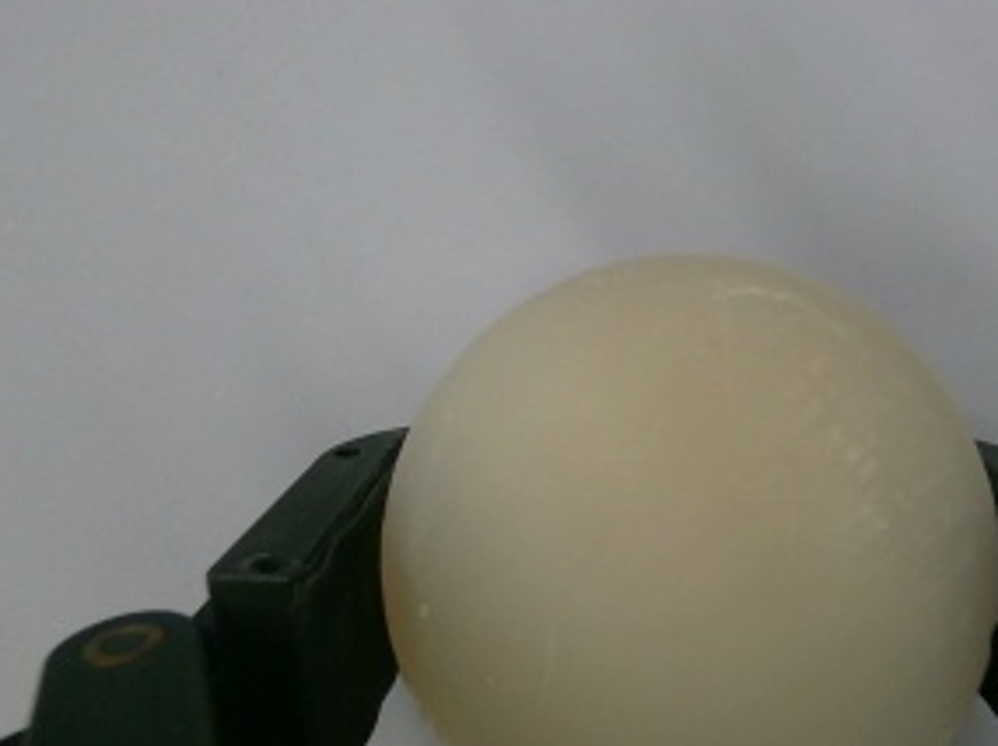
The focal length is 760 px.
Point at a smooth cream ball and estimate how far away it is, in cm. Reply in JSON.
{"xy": [691, 520], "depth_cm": 6.7}
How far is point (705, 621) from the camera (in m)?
0.07
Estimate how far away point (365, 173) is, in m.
0.12
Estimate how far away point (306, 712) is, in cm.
6.6
